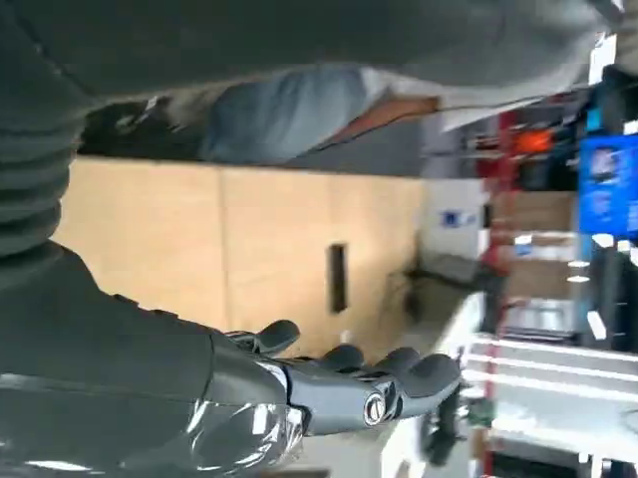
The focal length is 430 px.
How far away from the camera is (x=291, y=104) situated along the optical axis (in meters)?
0.963

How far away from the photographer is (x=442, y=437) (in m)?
0.829

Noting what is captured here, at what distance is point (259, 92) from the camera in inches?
37.83

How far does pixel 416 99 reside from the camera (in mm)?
1014

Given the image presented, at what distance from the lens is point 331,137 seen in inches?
42.55

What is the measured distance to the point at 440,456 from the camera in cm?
82.6
